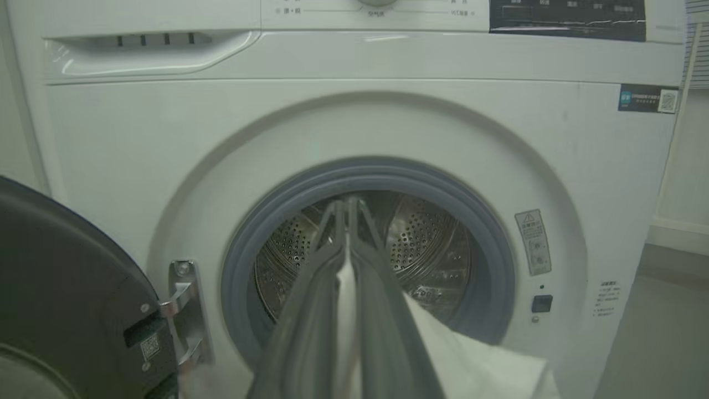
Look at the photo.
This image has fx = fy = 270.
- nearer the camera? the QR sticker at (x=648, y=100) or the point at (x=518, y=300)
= QR sticker at (x=648, y=100)
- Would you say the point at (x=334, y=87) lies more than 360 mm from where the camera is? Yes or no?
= no
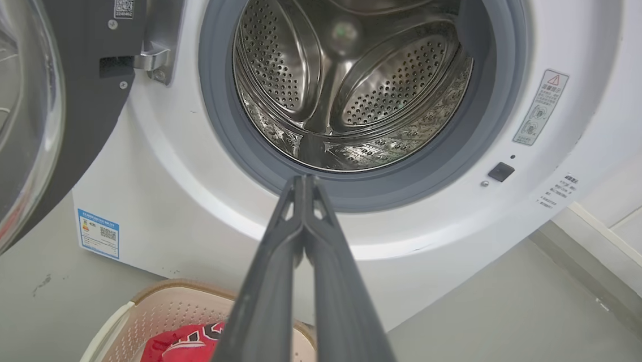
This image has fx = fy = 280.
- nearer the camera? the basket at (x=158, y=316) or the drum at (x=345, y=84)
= basket
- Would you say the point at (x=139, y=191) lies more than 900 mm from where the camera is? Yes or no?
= no
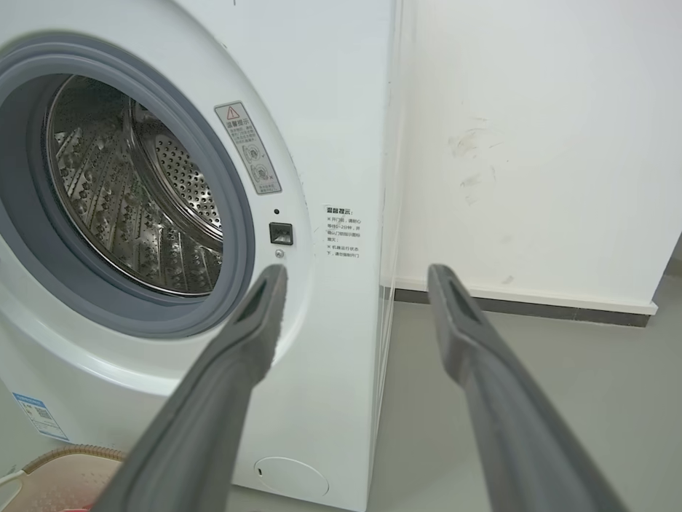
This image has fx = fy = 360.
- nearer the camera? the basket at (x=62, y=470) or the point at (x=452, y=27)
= basket at (x=62, y=470)
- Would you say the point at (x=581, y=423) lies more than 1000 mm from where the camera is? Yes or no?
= no
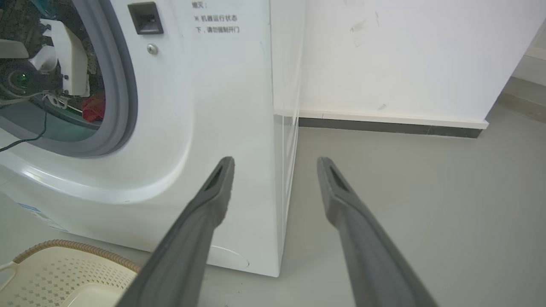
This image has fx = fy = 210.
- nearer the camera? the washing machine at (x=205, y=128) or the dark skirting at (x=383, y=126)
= washing machine
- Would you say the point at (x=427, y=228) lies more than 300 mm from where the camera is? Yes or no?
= yes
